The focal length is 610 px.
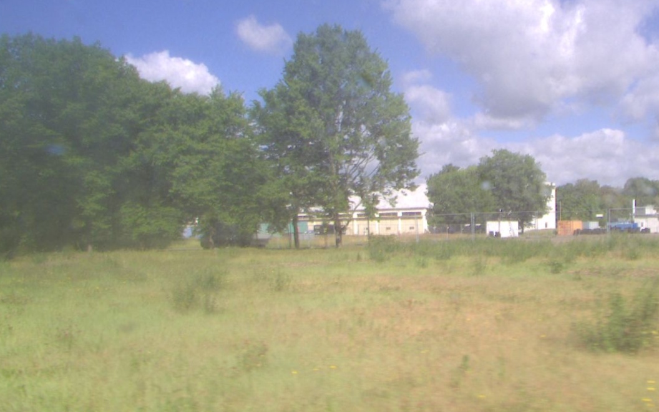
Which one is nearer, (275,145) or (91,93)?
(275,145)

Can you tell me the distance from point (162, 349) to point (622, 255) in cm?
1896

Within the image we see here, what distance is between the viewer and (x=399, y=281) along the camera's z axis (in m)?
15.2

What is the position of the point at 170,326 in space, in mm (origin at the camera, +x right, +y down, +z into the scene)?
(-2277, 1696, 9392)

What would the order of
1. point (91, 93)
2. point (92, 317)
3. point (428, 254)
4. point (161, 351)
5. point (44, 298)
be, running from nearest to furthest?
point (161, 351) → point (92, 317) → point (44, 298) → point (428, 254) → point (91, 93)

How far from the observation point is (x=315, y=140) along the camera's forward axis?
34183 mm

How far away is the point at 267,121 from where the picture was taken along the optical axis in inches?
1370

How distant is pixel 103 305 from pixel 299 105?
18.8 metres

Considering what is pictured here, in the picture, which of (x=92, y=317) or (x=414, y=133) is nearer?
(x=92, y=317)

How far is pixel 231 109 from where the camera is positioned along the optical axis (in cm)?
3918

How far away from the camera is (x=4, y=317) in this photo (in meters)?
11.2

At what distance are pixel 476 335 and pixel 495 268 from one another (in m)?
10.0

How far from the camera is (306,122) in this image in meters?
29.3

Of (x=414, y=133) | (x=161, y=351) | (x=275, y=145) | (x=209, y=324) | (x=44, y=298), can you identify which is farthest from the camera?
(x=275, y=145)

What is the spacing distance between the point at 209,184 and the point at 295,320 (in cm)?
2784

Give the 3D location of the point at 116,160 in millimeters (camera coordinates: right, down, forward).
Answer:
(-12757, -2637, 40471)

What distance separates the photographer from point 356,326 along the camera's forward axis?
8.77 metres

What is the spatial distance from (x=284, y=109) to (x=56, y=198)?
15.2 meters

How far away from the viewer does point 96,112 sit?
3959cm

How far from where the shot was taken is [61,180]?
131 feet

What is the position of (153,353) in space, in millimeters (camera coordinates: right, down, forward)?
(-2037, 1684, 7641)

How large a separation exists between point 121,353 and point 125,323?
2.48m

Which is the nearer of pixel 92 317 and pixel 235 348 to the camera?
pixel 235 348
